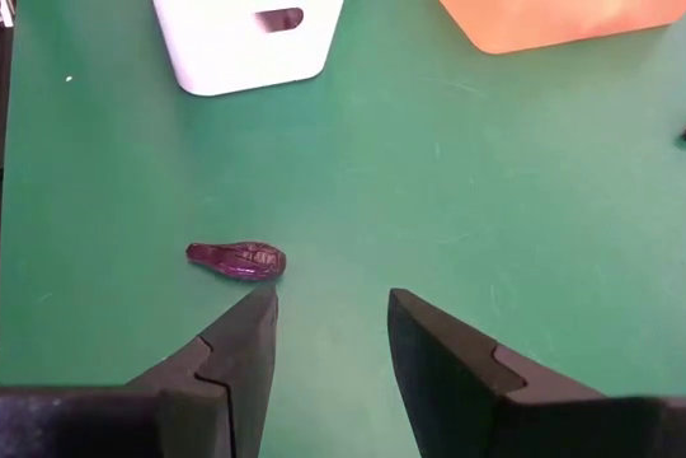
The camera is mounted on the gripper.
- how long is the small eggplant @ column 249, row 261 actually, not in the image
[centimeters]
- It comes to about 5.7cm.
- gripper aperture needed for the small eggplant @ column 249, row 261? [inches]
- Close to 0.8in.
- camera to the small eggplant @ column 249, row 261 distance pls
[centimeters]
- Roughly 24.2cm.
